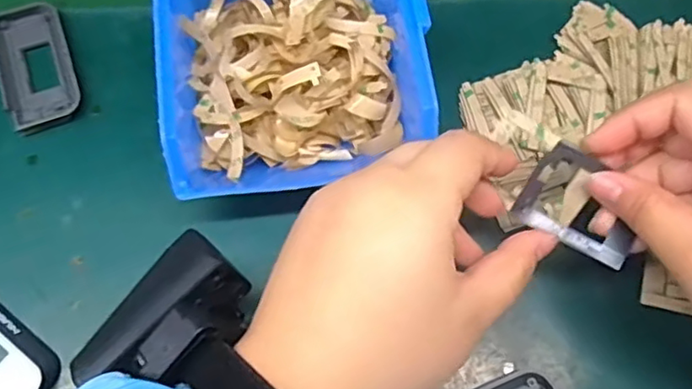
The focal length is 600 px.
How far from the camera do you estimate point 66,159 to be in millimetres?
317

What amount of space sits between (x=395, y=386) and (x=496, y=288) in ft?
0.183

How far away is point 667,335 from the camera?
0.299 m

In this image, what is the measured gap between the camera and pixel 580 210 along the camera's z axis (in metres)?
0.276

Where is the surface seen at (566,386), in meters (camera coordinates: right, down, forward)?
(0.104, 0.090, 0.289)

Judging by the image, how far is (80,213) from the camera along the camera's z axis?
306 mm

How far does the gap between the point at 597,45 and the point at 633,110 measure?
10.4 centimetres

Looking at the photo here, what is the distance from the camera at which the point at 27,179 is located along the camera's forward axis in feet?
1.017

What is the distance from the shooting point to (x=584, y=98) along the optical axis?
0.333 meters

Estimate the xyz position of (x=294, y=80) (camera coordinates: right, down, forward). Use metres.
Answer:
(-0.026, -0.057, 0.301)

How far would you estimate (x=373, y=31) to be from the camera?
31.7 cm

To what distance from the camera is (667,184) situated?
27.5cm

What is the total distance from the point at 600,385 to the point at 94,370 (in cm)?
22.6

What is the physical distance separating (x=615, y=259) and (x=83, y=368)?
0.221 m

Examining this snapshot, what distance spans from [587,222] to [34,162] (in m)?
0.278

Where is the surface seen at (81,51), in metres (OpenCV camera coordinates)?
(-0.148, -0.080, 0.333)

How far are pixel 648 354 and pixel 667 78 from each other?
5.93 inches

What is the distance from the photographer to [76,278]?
297mm
